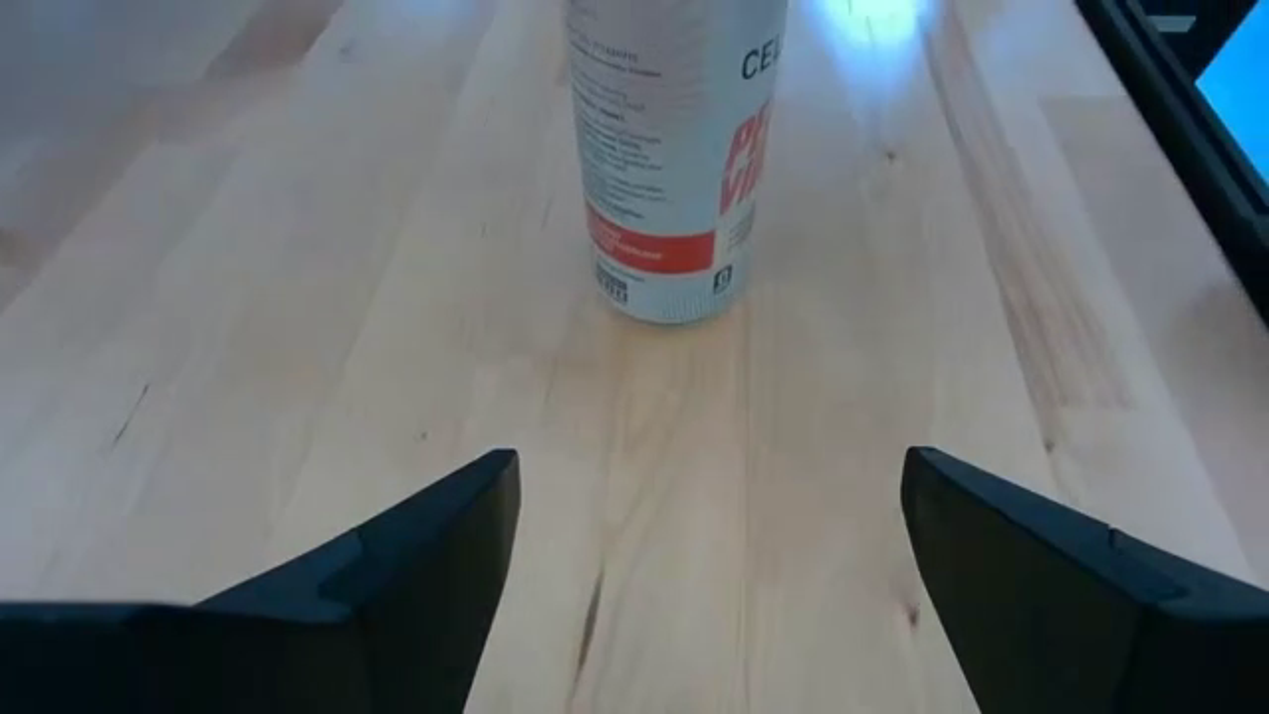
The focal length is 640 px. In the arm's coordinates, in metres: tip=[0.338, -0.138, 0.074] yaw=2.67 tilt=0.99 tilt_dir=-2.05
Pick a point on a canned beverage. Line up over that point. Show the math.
Canned beverage: at (671, 58)
Spot straight below the gripper: (673, 617)
Error right in the image ~ -0.002 m
Error up in the image ~ 0.103 m
Image right, in the arm's axes = (cos(yaw), sin(yaw)) = (cos(2.67), sin(2.67)) = (-0.891, 0.454)
Image up, in the arm's axes = (-sin(yaw), cos(yaw)) = (-0.454, -0.891)
Move = error right * image right + error up * image up = -0.002 * (-0.891, 0.454) + 0.103 * (-0.454, -0.891) = (-0.045, -0.093) m
Target = tip + move = (0.338, -0.138) + (-0.045, -0.093) = (0.293, -0.231) m
Length of the move = sqrt((-0.045)**2 + (-0.093)**2) = 0.103 m
Lined up before moving (within 0.02 m)? 0.103 >= 0.02, so no
